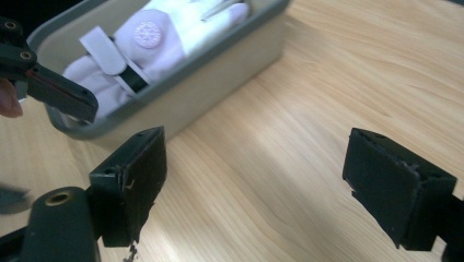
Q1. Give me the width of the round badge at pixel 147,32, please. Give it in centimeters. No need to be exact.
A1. 3

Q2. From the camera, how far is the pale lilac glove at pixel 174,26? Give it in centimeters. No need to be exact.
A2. 26

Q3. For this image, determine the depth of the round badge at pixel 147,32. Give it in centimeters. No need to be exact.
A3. 26

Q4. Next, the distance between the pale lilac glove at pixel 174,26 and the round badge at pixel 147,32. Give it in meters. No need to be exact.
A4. 0.03

